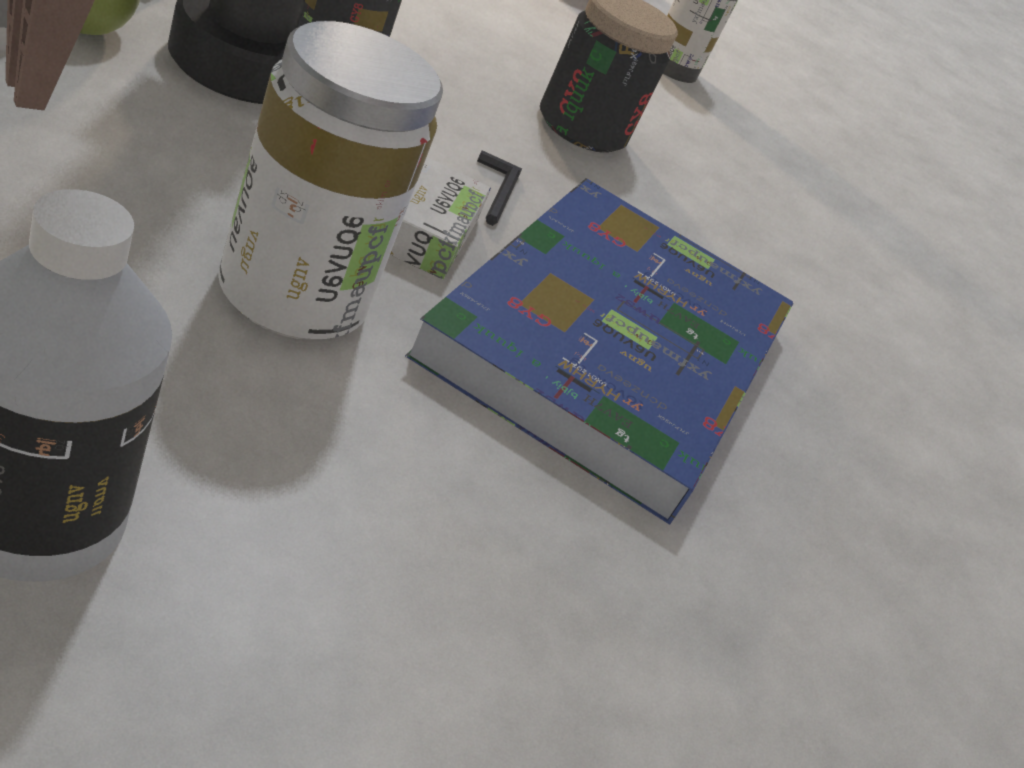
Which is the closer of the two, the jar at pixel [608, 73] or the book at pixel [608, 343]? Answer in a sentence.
Looking at the jar at pixel [608, 73] and the book at pixel [608, 343], what sits nearer the lens is the book.
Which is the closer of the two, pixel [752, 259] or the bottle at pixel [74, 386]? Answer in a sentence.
Looking at pixel [752, 259] and the bottle at pixel [74, 386], what sits nearer the lens is the bottle at pixel [74, 386].
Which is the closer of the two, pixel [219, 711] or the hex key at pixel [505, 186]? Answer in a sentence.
Looking at pixel [219, 711] and the hex key at pixel [505, 186], what sits nearer the lens is pixel [219, 711].
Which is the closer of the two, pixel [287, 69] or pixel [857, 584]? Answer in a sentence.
Looking at pixel [287, 69] and pixel [857, 584], what sits nearer the lens is pixel [287, 69].
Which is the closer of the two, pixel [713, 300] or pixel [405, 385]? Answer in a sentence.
Looking at pixel [713, 300] and pixel [405, 385], what sits nearer the lens is pixel [405, 385].
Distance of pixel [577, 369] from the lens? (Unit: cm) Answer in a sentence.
The z-distance from the camera to pixel [577, 369] is 59.8 cm.
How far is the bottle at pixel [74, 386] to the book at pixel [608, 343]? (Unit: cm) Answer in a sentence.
distance from the bottle at pixel [74, 386] to the book at pixel [608, 343] is roughly 33.2 cm
